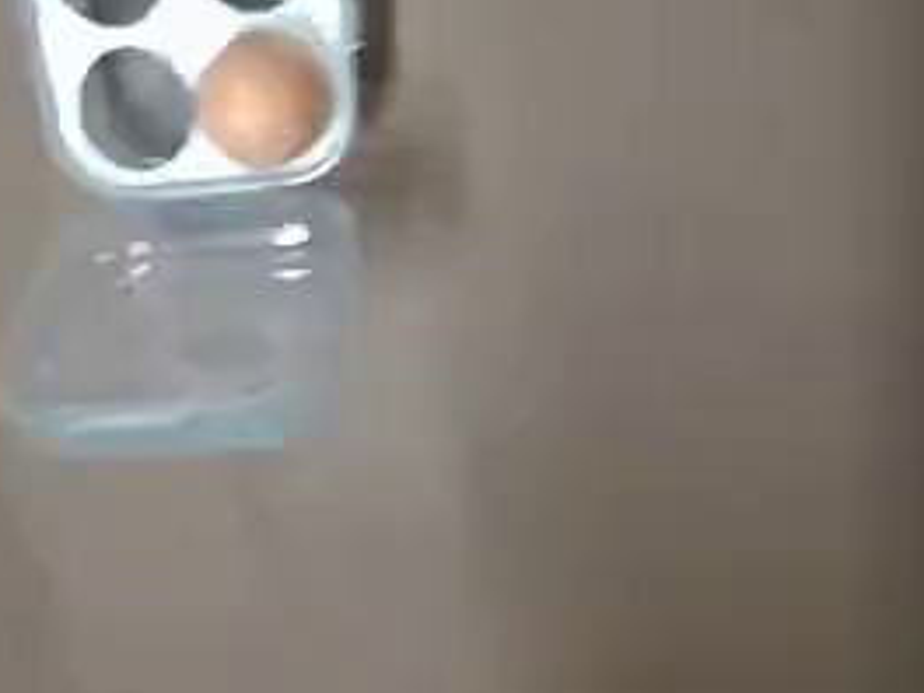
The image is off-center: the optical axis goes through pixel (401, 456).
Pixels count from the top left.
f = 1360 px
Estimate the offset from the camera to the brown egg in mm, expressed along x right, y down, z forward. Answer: (-41, -112, 414)
